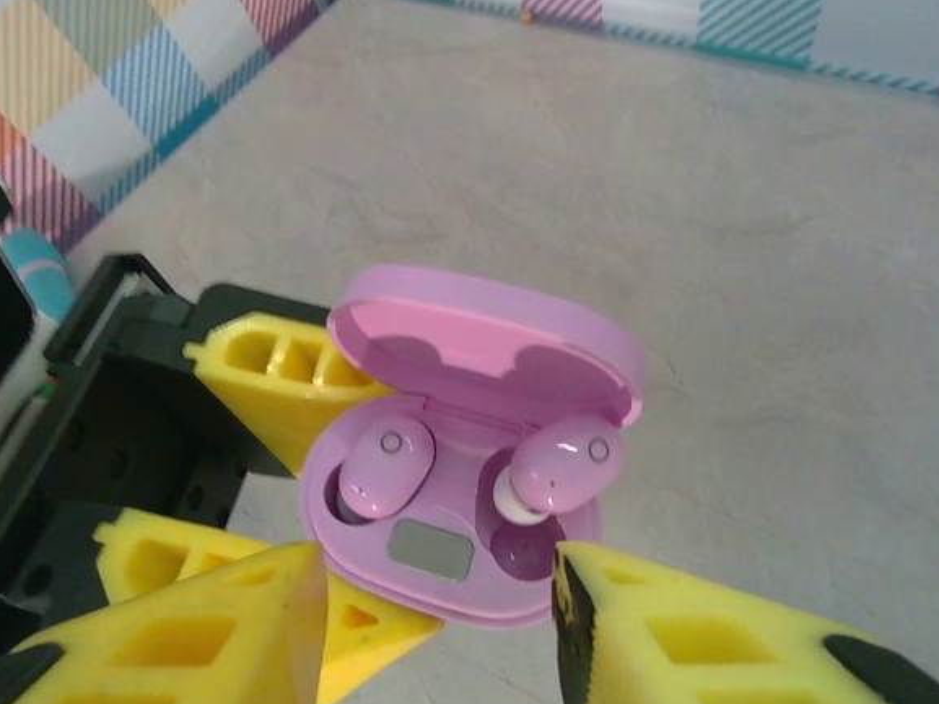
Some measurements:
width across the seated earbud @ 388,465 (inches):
0.6
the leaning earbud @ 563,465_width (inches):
0.6
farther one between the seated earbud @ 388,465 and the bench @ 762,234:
bench
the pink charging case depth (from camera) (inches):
4.9
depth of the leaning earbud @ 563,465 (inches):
4.4
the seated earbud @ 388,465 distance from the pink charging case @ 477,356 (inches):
1.1
